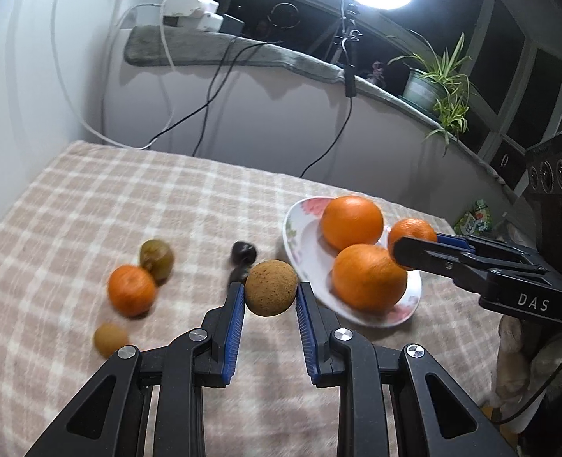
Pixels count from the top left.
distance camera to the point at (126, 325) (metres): 0.14
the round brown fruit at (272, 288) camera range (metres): 0.11
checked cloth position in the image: (120, 203)
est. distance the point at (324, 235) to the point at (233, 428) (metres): 0.21
